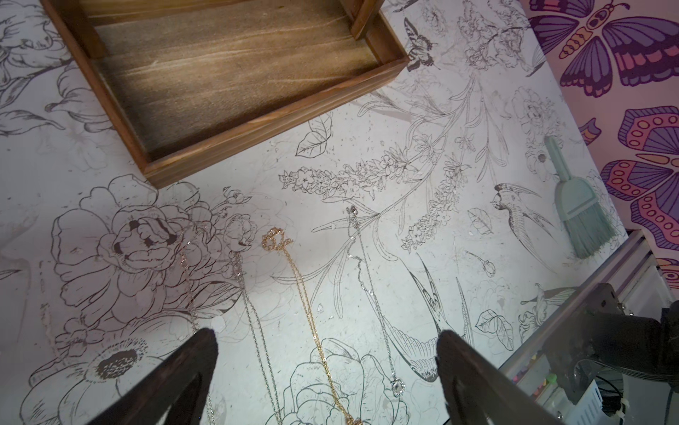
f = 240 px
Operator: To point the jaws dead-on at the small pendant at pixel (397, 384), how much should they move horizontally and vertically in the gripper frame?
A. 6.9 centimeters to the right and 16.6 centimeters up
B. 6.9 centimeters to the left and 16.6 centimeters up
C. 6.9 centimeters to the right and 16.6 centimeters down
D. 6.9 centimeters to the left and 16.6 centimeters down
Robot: C. 6.9 centimeters to the right and 16.6 centimeters down
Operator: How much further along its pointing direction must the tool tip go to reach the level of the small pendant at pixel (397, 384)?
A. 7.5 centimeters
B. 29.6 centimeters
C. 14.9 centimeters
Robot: A. 7.5 centimeters
